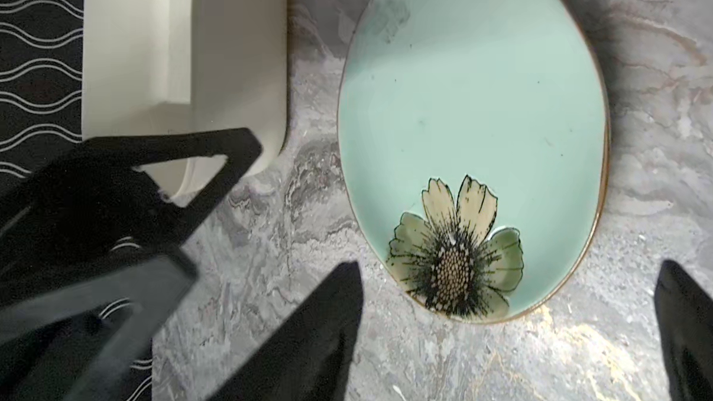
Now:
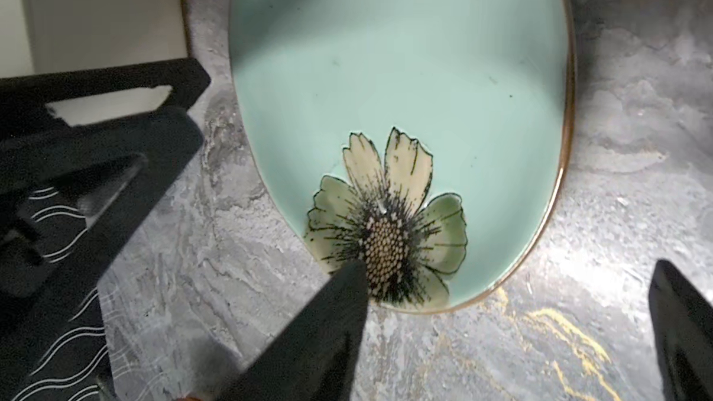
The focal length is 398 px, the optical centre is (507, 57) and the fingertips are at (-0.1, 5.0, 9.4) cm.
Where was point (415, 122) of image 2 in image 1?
[485, 170]
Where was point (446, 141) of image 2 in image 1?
[510, 186]
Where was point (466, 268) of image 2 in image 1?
[522, 287]
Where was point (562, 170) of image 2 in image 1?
[598, 213]
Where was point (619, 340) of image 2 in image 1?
[640, 351]
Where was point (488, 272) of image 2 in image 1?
[541, 287]
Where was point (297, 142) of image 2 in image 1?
[383, 184]
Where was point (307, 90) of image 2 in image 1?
[395, 142]
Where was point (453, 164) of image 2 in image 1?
[514, 205]
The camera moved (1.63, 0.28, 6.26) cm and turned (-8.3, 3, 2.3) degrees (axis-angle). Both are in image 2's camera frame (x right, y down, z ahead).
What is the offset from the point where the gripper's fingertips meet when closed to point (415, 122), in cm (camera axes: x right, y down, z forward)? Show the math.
In image 1: (485, 170)
Lens distortion: small
Corrected for the turn = (485, 170) rotated by (8.3, -3, -2.3) degrees = (468, 111)
Shift in x = 468 - 415 = 53 px
Pixels from centre = 468 - 507 = -39 px
Depth = (focal length * move right - pixels from centre * move ahead) / shift = (398 * 1.63 - (-39) * 6.26) / 53 = (648.74 - (-244.14)) / 53 = 892.88 / 53 = 16.8 cm
Right of the camera = (x - centre x) * depth / focal length = (415 - 507) * 16.8 / 398 = -3.9 cm
Down from the camera = (y - centre y) * depth / focal length = (122 - 57) * 16.8 / 398 = 2.7 cm
Offset = (right, down, depth) - fingertips = (-3.9, 2.7, 16.8) - (-0.1, 5.0, 9.4) = (-3.8, -2.3, 7.4) cm
If I closed now, would that point be between the fingertips? no
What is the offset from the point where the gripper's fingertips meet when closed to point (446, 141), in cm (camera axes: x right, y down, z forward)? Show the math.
In image 1: (510, 186)
Lens distortion: small
Corrected for the turn = (510, 186) rotated by (8.3, -3, -2.3) degrees = (493, 125)
Shift in x = 493 - 446 = 47 px
Pixels from centre = 493 - 507 = -14 px
Depth = (focal length * move right - pixels from centre * move ahead) / shift = (398 * 1.63 - (-14) * 6.26) / 47 = (648.74 - (-87.64)) / 47 = 736.38 / 47 = 15.7 cm
Right of the camera ~ -2.4 cm
Down from the camera ~ 3.1 cm
Offset = (right, down, depth) - fingertips = (-2.4, 3.1, 15.7) - (-0.1, 5.0, 9.4) = (-2.3, -1.9, 6.3) cm
If I closed now, would that point be between the fingertips? no
